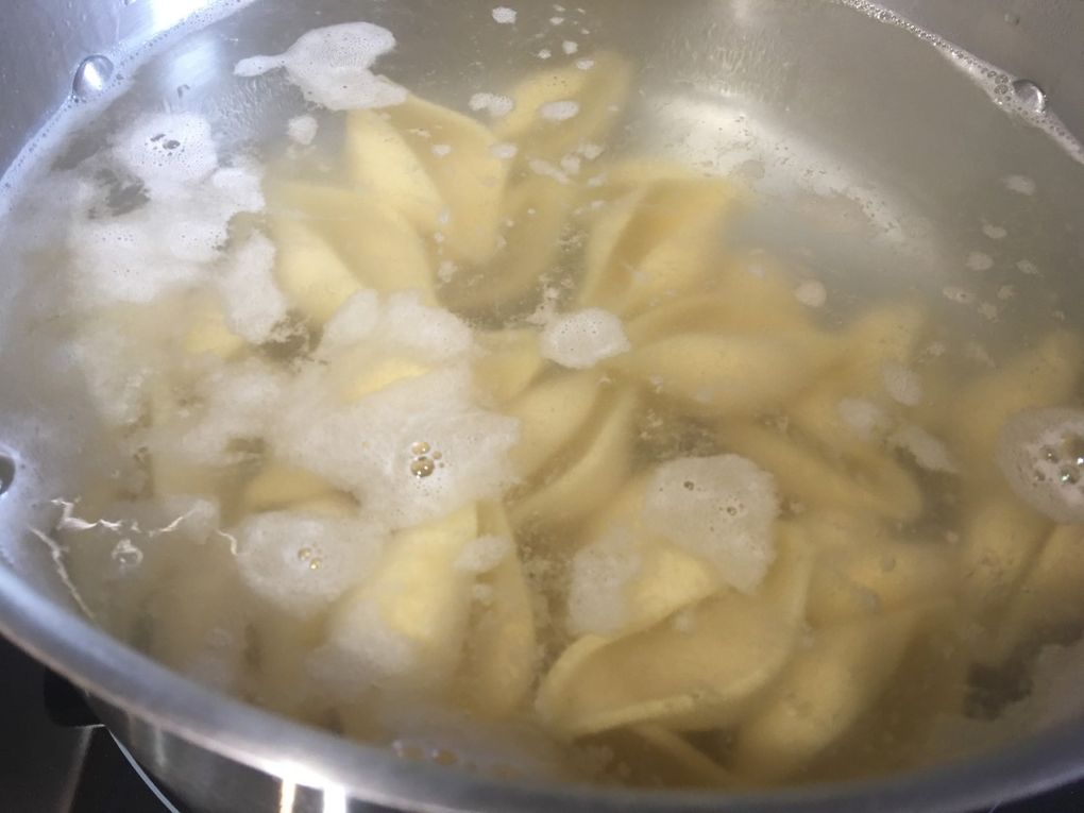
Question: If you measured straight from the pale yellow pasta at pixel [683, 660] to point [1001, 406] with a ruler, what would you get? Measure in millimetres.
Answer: They're about 95 millimetres apart.

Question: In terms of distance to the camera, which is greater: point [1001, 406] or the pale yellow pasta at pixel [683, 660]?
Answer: Point [1001, 406] sits farther back.

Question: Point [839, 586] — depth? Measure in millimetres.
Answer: Close to 295 millimetres.

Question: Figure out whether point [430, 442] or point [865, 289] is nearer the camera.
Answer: Going with point [430, 442].

